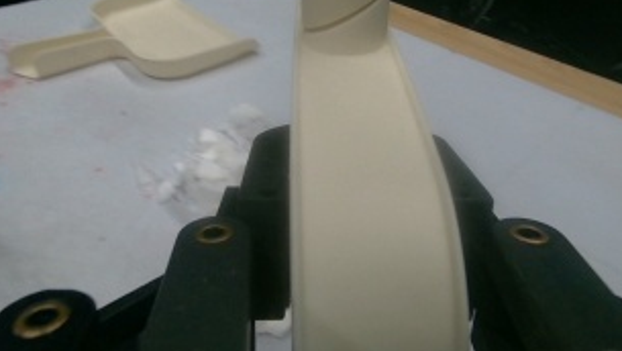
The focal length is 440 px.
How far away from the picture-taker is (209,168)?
28.1 cm

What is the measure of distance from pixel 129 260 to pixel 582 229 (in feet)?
0.804

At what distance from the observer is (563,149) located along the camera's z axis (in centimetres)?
30.1

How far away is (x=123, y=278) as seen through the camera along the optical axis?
220mm

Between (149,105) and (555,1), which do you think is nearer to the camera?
(149,105)

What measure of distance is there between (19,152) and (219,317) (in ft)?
0.979

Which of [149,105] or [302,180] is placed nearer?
[302,180]

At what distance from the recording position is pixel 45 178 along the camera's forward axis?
272 millimetres

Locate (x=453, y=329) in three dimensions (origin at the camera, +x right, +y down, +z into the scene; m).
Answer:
(0.021, 0.023, 0.067)

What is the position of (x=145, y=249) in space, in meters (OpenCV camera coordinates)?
(-0.086, 0.039, 0.233)

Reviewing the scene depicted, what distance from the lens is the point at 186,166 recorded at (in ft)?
0.926

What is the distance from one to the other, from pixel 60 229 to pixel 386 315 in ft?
0.753

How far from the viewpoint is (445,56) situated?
1.321 feet

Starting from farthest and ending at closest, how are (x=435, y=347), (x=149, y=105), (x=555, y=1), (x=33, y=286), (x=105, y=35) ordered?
(x=555, y=1) > (x=105, y=35) > (x=149, y=105) > (x=33, y=286) > (x=435, y=347)

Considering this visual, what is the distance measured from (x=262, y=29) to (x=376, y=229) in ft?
1.326

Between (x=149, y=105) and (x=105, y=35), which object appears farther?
(x=105, y=35)

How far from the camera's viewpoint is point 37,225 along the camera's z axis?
24.4 cm

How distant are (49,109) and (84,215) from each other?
0.125m

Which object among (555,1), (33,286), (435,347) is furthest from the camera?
(555,1)

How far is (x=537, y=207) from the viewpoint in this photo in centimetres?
26.1

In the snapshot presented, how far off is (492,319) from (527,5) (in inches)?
77.75

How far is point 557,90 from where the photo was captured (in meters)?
0.390

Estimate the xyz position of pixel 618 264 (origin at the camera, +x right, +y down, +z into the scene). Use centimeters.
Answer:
(15.9, 4.6, 23.1)
